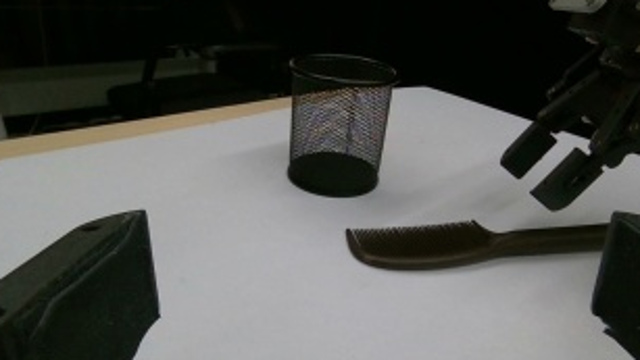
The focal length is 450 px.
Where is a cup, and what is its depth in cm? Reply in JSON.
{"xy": [340, 123], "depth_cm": 35.0}
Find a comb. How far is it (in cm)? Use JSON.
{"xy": [426, 246], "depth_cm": 32.3}
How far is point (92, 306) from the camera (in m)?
0.072
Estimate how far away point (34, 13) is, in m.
1.560
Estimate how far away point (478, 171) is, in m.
0.468
